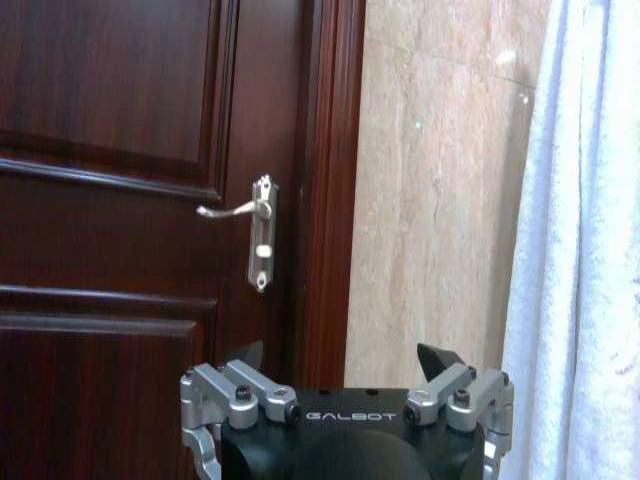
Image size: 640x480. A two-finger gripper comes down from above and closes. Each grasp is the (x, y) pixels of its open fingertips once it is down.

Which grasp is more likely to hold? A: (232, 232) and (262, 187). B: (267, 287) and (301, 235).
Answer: A

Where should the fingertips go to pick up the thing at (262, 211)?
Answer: [[228, 194], [252, 231]]

